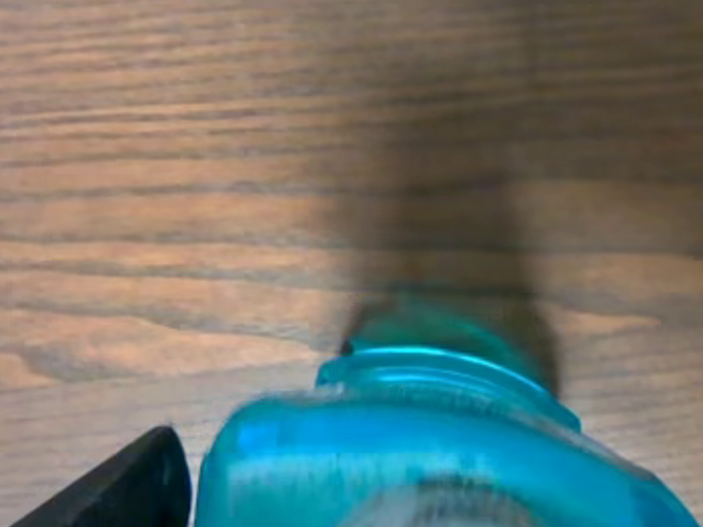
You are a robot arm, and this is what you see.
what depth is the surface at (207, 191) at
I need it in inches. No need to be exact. About 9 inches
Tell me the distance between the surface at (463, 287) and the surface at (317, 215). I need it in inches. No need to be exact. About 2 inches
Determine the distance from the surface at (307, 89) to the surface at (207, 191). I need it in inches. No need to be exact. About 2 inches
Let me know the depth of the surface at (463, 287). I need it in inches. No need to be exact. About 8 inches
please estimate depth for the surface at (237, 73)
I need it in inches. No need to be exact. About 9 inches
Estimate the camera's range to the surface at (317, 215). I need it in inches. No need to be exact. About 9 inches
